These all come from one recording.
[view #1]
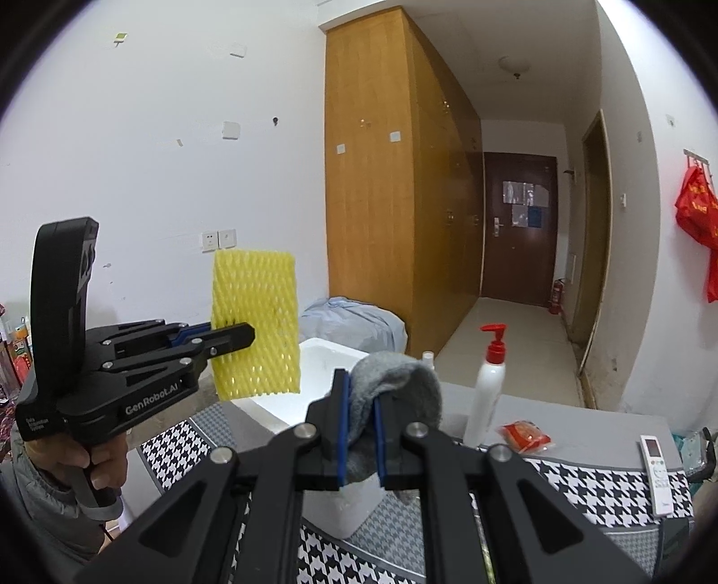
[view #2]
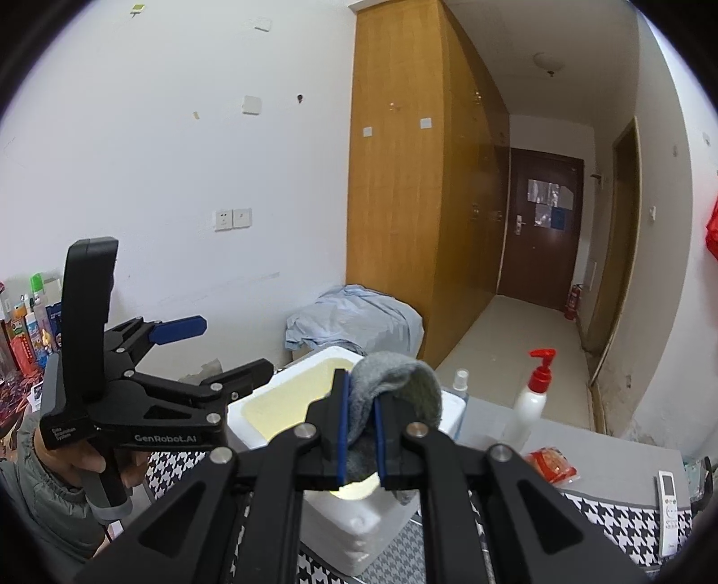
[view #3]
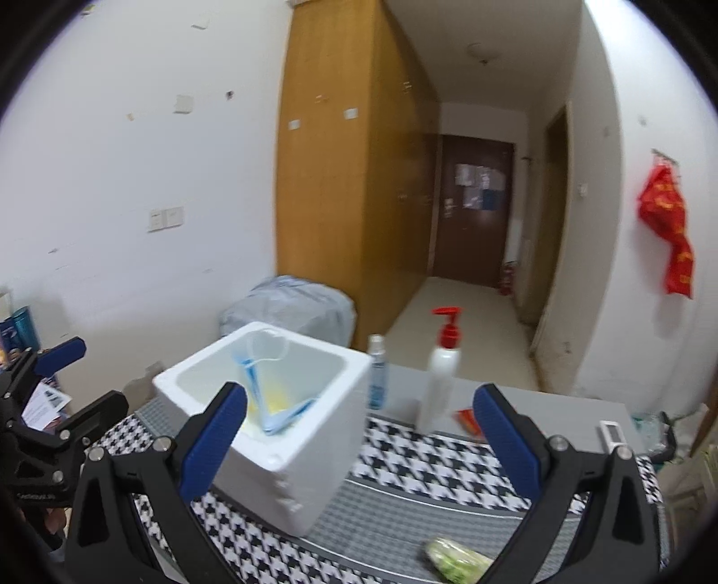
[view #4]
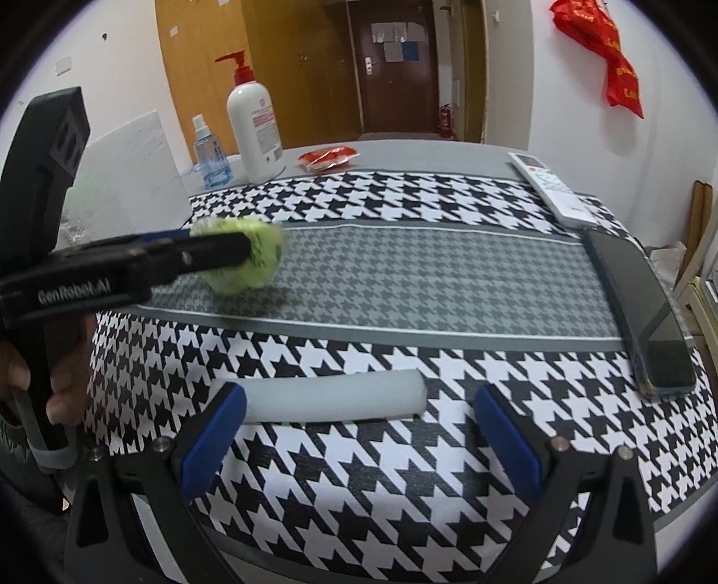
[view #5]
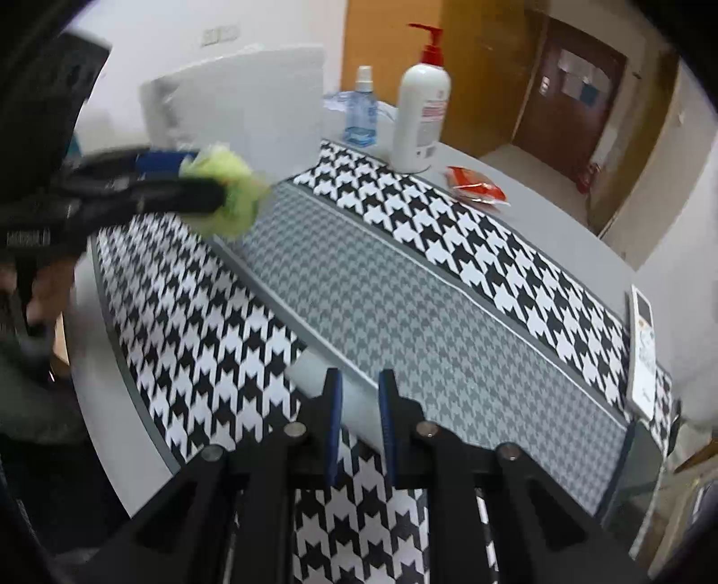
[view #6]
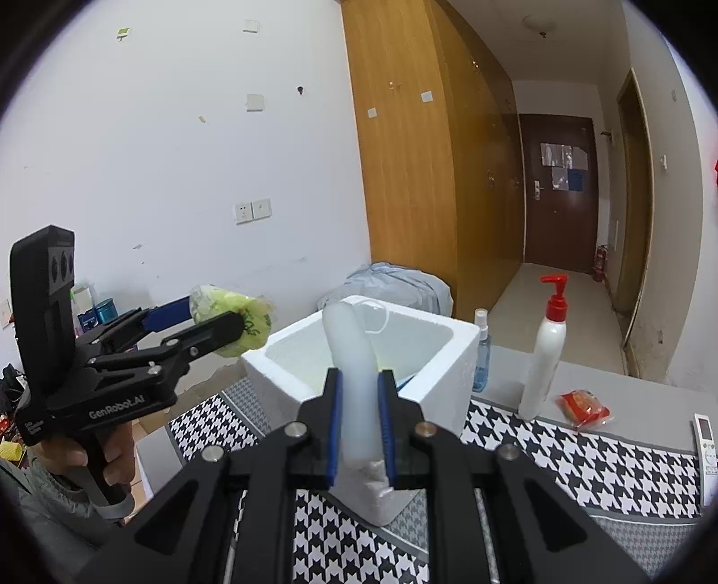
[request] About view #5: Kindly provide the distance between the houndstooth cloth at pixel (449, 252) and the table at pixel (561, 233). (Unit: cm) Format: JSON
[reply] {"answer_cm": 20.0}
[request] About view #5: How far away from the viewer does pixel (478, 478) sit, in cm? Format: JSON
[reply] {"answer_cm": 6.2}
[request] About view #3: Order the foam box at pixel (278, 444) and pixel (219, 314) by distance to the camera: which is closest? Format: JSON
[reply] {"answer": "foam box at pixel (278, 444)"}
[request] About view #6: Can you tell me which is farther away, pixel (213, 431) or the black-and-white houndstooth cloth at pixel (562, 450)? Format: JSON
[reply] {"answer": "pixel (213, 431)"}
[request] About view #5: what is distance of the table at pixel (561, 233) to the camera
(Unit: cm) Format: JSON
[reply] {"answer_cm": 28.6}
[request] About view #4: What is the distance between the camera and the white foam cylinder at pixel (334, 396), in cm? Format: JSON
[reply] {"answer_cm": 11.7}
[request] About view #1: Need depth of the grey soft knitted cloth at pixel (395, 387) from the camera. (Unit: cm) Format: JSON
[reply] {"answer_cm": 10.6}
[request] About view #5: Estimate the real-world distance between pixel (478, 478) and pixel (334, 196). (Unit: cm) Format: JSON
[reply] {"answer_cm": 27.6}
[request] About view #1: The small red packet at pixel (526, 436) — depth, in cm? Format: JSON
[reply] {"answer_cm": 34.1}
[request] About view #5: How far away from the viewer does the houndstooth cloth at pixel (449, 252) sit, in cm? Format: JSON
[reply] {"answer_cm": 23.8}
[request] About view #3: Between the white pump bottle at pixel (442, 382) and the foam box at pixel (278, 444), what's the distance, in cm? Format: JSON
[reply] {"answer_cm": 23.7}
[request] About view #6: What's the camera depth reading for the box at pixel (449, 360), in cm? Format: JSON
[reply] {"answer_cm": 21.5}
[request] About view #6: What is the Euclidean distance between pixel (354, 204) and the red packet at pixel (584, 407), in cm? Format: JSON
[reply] {"answer_cm": 151.5}
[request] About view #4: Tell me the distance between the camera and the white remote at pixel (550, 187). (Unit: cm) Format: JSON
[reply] {"answer_cm": 22.4}
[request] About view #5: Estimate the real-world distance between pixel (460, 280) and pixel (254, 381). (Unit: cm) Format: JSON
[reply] {"answer_cm": 17.4}
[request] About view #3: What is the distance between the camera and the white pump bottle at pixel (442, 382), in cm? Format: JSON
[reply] {"answer_cm": 34.4}
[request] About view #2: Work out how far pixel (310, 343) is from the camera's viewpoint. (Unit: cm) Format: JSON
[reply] {"answer_cm": 129.1}
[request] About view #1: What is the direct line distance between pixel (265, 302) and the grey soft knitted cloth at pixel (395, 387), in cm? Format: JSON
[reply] {"answer_cm": 12.9}
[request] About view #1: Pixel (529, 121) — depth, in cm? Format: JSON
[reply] {"answer_cm": 254.6}
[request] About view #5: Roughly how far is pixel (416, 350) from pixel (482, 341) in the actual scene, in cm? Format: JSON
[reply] {"answer_cm": 5.3}
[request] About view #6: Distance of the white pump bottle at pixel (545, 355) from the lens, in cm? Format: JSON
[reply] {"answer_cm": 26.7}
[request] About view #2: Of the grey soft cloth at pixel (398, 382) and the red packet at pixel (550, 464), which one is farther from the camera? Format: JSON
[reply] {"answer": "red packet"}
